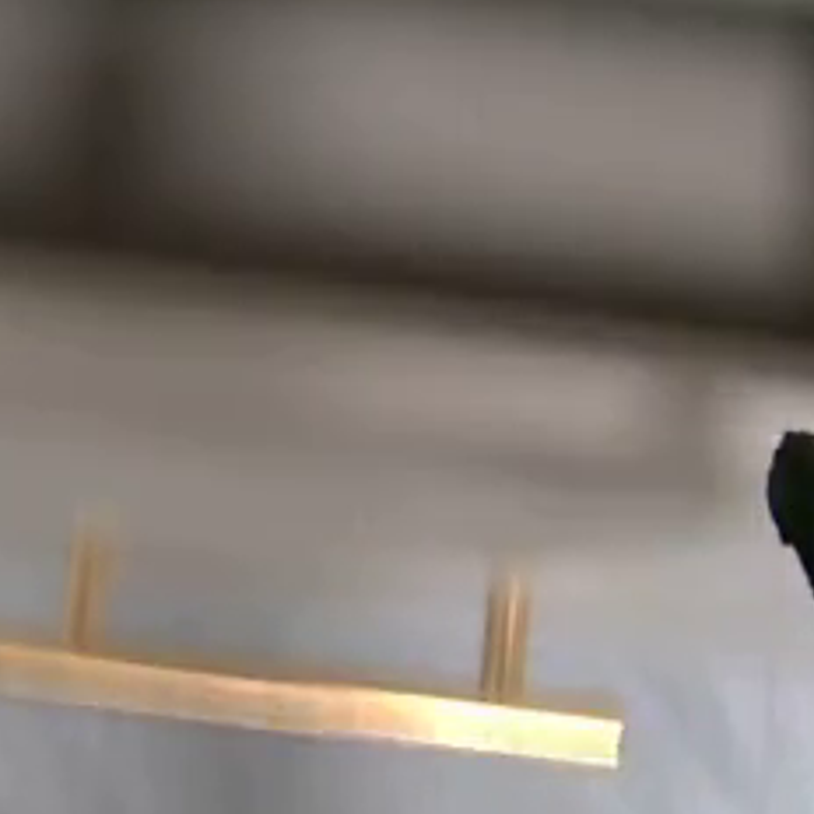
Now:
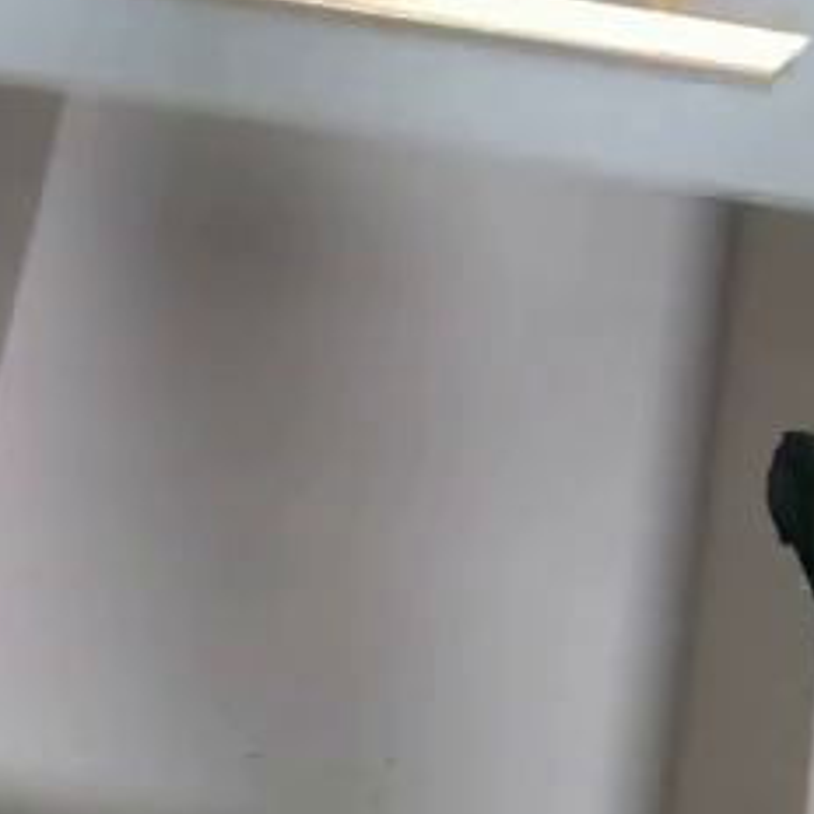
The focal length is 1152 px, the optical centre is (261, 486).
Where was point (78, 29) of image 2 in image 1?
out of view
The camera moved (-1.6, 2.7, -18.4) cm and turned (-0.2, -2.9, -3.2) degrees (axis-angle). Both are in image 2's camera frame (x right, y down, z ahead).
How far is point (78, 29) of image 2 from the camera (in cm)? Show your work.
In image 1: out of view, so can't triangulate
Depth ≈ 32.3 cm
